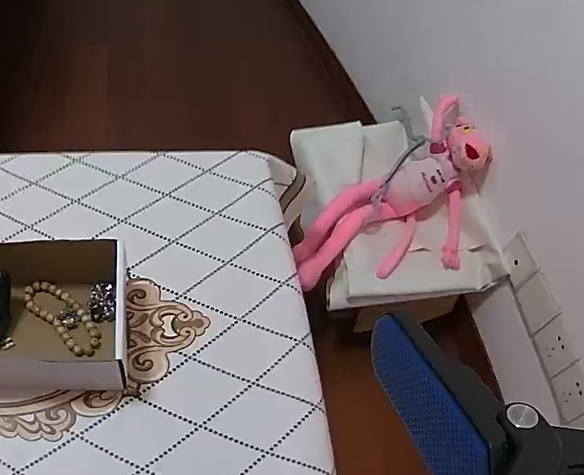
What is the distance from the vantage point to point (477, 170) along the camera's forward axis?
0.900m

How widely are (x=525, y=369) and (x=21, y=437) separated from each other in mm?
807

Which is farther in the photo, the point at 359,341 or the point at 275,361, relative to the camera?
the point at 359,341

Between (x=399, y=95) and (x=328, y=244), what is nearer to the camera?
(x=328, y=244)

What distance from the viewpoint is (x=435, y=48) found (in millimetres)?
965

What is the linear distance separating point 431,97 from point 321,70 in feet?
2.077

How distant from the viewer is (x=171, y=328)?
17.27 inches

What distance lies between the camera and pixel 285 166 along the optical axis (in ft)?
2.143

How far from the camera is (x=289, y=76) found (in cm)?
150.4

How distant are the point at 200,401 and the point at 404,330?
1.109 ft

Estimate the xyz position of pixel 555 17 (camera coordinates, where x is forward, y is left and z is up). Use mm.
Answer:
(633, -446, 319)

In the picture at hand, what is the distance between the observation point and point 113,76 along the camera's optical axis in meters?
1.342

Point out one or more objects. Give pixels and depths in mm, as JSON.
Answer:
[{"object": "pink plush toy", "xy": [401, 191], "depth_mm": 909}]

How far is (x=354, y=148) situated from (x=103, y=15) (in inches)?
46.54

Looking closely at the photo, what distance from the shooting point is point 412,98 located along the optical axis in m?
1.094

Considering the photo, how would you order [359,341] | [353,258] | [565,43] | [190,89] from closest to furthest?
[565,43] → [353,258] → [359,341] → [190,89]

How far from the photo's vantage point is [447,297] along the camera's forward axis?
91.0 cm

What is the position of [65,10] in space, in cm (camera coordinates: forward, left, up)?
(155.1, 84.6, 87.2)
